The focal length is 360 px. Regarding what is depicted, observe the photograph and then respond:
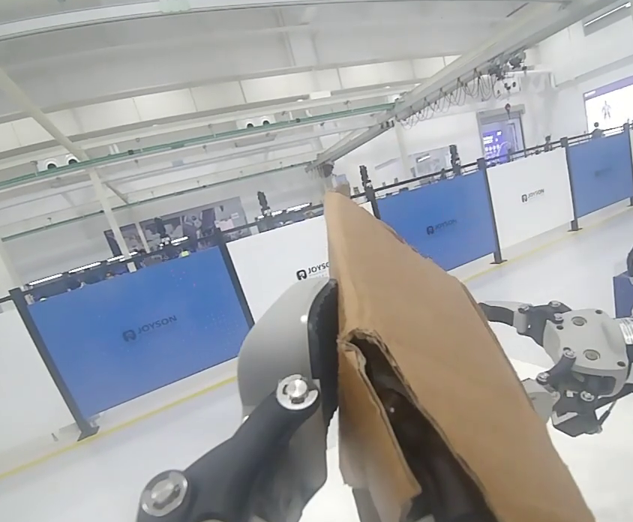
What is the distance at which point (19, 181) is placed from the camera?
4630mm

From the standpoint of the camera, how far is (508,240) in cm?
403.1

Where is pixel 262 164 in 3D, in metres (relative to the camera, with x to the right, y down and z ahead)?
(-0.861, -1.526, 6.098)

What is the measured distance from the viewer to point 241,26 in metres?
4.96

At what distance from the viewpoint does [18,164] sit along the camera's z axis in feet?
15.57

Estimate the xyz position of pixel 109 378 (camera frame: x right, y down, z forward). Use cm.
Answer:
(-169.4, 94.9, 290.1)

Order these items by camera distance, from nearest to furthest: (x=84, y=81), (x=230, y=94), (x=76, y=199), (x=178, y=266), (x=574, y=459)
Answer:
(x=574, y=459) < (x=178, y=266) < (x=84, y=81) < (x=76, y=199) < (x=230, y=94)

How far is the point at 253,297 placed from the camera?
3.34 m

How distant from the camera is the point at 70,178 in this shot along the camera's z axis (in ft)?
16.86

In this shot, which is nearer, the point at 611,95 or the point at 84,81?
the point at 84,81

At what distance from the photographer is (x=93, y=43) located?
4455mm

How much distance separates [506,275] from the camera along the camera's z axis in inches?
137.59

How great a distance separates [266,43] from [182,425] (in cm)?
493.7

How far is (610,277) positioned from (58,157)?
20.744 ft

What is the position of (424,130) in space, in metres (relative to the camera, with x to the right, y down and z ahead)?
(1.813, -2.176, 6.187)

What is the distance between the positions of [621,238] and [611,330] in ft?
14.16

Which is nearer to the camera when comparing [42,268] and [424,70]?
[42,268]

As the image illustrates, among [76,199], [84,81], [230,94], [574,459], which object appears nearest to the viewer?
[574,459]

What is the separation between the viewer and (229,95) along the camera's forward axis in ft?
18.72

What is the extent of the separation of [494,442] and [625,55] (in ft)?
24.39

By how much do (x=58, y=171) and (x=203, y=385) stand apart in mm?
3672

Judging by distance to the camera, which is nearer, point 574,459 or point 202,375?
point 574,459

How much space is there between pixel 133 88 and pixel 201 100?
39.95 inches
